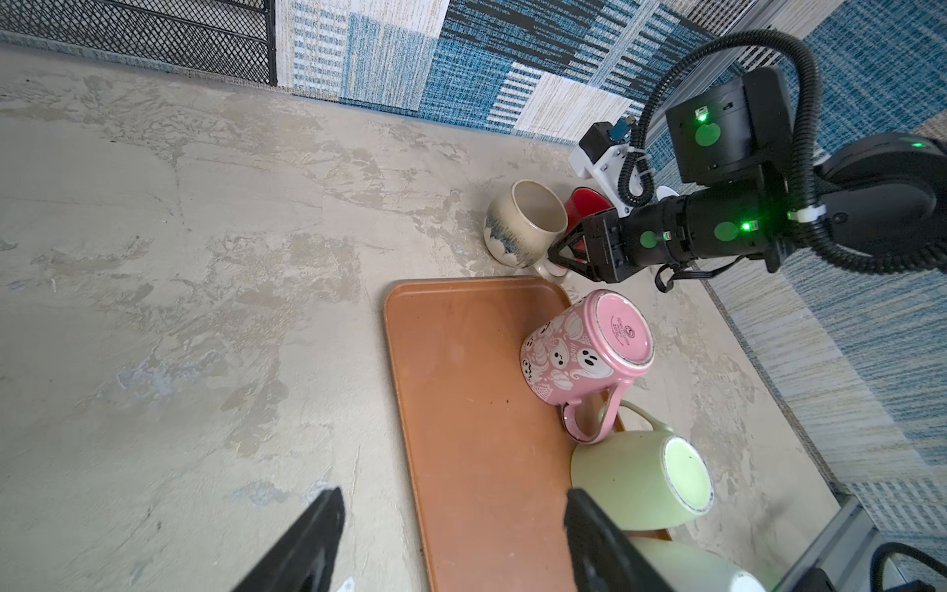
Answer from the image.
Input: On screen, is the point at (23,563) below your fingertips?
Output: Yes
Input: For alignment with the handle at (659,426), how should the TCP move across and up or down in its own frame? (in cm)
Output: Right by 20.1 centimeters, then down by 17.0 centimeters
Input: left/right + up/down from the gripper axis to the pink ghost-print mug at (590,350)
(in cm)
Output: Right by 13.0 centimeters, then down by 10.1 centimeters
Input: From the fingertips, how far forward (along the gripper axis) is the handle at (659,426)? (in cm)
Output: Roughly 16.5 centimeters
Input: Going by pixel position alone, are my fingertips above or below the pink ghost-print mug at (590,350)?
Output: Below
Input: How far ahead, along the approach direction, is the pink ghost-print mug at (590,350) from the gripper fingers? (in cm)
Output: Roughly 18.8 centimeters
